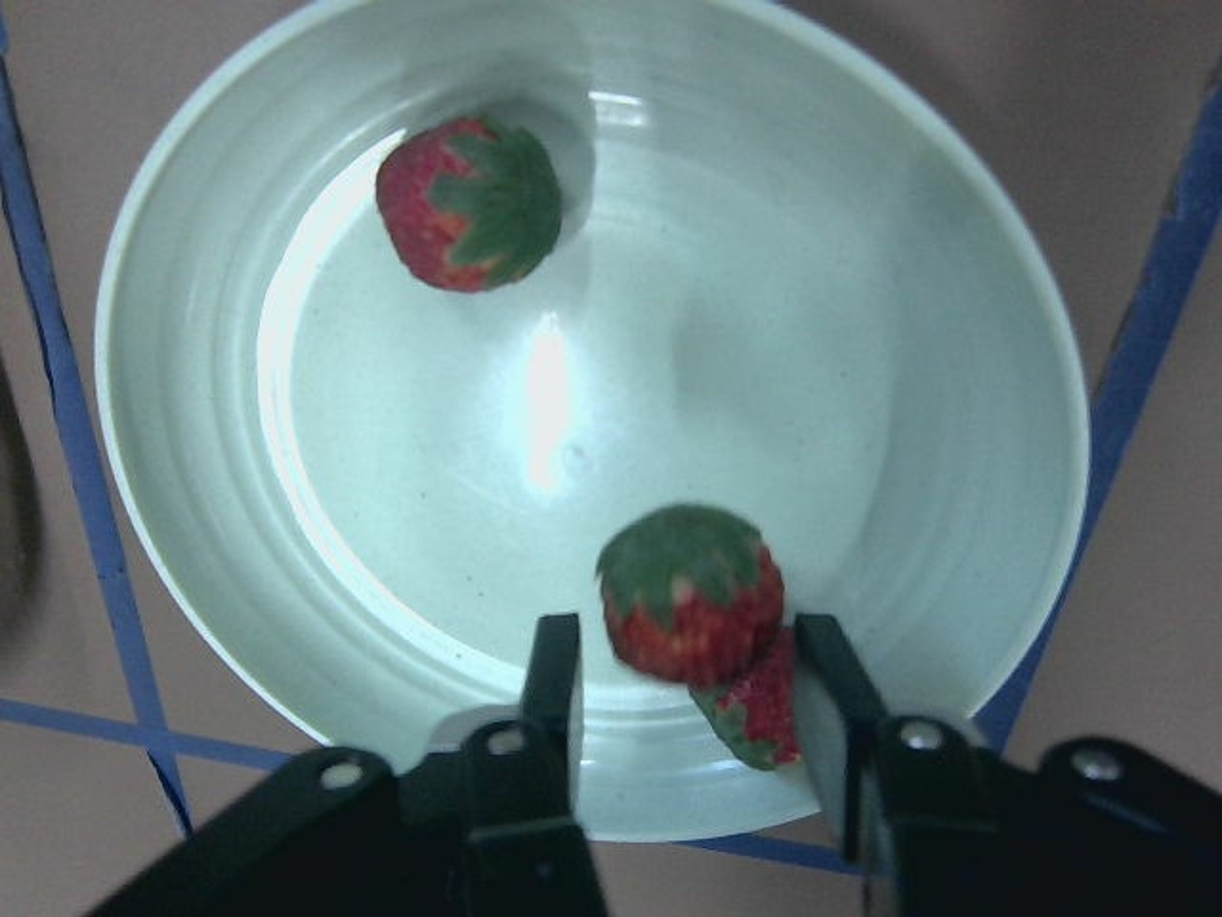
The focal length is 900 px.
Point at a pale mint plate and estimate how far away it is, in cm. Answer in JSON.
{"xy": [791, 319], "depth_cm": 17.7}
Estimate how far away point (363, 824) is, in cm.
9.9
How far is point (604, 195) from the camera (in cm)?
17.1
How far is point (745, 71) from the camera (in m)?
0.149
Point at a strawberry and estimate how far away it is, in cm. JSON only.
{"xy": [468, 191], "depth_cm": 15.0}
